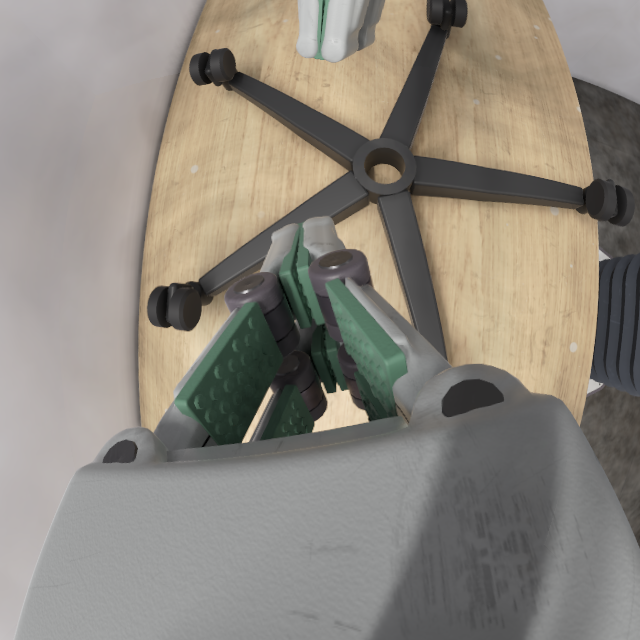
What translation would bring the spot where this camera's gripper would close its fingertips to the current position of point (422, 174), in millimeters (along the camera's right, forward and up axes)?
(122, 227, 162)

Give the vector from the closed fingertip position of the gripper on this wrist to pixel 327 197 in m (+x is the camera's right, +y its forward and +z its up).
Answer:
(0.009, 0.249, 0.135)

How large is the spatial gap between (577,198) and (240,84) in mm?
486

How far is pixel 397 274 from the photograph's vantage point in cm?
39.9

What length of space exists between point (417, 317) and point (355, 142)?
225mm

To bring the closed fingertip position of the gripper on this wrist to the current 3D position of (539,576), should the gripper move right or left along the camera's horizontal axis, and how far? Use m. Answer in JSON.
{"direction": "right", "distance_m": 0.019}

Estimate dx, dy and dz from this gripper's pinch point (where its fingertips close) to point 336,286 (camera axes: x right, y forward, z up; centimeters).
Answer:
(0.4, -5.3, -0.3)

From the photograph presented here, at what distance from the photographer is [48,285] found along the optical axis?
29.8 cm

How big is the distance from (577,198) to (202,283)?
500mm

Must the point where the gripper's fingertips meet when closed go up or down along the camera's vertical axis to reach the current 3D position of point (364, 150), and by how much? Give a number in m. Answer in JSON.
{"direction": "up", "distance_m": 0.193}

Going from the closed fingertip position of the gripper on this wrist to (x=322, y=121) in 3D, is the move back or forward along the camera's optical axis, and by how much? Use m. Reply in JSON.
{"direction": "forward", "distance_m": 0.246}

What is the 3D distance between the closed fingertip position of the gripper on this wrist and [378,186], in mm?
281

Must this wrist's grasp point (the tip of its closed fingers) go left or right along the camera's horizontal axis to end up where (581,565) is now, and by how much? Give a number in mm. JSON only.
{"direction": "right", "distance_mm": 23}

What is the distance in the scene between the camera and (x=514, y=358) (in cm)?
38.8

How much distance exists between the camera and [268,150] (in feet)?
1.413

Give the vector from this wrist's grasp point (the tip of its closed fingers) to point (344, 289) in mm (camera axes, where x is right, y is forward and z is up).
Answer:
(6, -56, -4)

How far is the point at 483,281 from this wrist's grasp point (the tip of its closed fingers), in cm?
34.0

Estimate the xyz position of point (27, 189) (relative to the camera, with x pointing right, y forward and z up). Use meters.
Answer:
(-0.320, 0.243, 0.143)

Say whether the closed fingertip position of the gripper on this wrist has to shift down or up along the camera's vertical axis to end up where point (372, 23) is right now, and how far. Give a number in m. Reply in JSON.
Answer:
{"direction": "up", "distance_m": 0.140}

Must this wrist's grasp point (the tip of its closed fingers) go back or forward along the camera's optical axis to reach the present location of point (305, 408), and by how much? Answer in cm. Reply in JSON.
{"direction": "back", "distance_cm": 2.7}
